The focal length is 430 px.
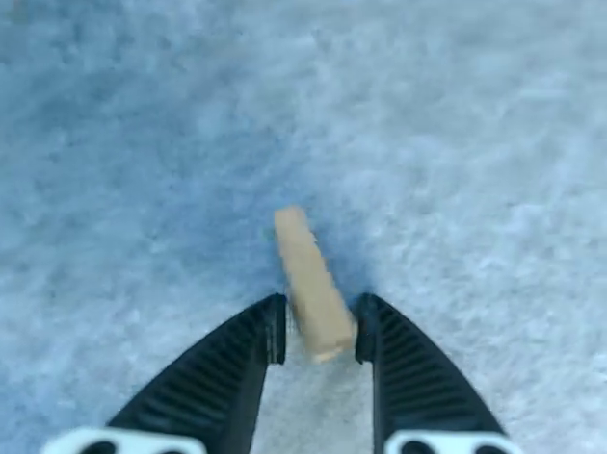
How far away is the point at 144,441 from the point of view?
2.95 inches

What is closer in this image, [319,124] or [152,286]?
[319,124]

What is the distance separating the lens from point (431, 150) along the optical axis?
0.100 m

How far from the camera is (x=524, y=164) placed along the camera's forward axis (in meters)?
0.099

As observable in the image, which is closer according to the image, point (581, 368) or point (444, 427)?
point (444, 427)

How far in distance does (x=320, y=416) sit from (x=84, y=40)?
0.400 ft

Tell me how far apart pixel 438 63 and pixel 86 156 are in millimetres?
85

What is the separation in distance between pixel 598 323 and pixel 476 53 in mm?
81

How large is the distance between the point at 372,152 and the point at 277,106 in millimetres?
24

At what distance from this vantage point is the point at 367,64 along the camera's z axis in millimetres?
93

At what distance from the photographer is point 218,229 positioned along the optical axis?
11.4cm

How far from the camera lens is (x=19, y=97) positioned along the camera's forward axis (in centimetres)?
10.3

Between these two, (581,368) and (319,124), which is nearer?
(319,124)

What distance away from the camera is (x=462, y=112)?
0.313 ft

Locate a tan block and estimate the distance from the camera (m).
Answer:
(310, 285), 0.109 m

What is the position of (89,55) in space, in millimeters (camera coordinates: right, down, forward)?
(-47, -38, 98)

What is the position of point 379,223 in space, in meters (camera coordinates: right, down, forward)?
(0.019, -0.001, 0.109)

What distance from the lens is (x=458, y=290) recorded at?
116 millimetres
